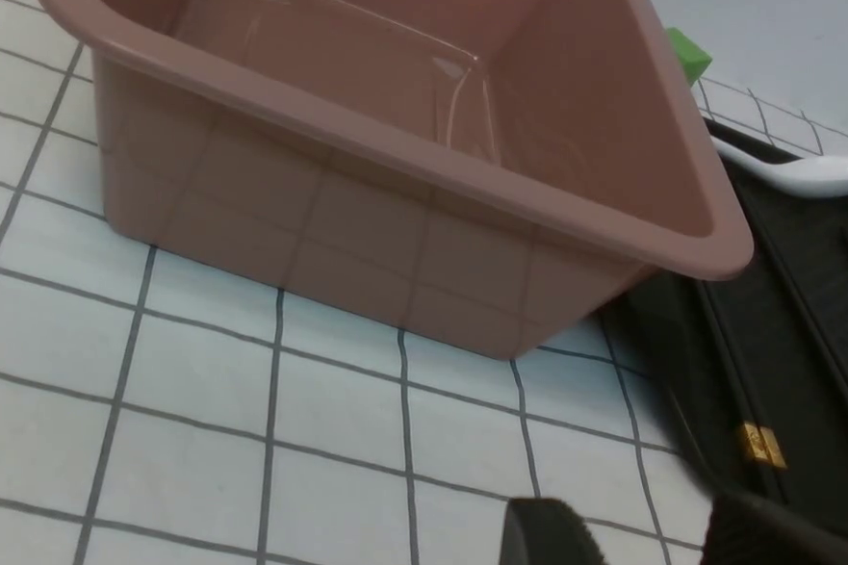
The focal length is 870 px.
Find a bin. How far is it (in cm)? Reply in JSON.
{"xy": [414, 171], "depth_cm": 24.9}
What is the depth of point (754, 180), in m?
0.522
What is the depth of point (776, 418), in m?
0.358
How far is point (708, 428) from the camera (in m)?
0.332
